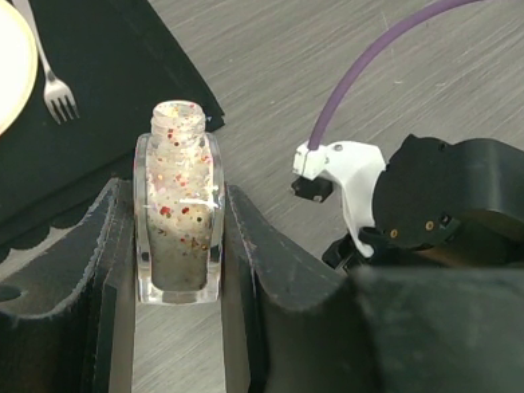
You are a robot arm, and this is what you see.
If x were measured rightward from the left edge, which of the bottle at x=178, y=162 and the image centre would have the higher x, the object or the centre?
Answer:
the centre
If the camera pans steadily, which direction, right or left, makes the bottle at x=178, y=162 drop out of view soonest?
Answer:
right
